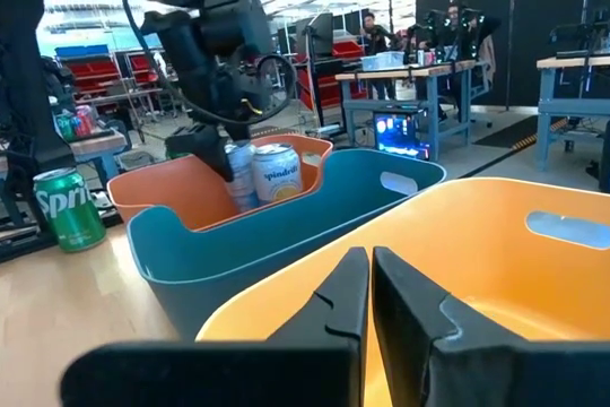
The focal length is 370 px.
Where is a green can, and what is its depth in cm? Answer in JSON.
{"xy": [69, 209], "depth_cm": 54.3}
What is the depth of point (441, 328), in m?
0.06
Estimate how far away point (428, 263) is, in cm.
27.9
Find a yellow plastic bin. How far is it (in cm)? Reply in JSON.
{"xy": [563, 289], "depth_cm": 26.6}
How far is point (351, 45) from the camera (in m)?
4.54
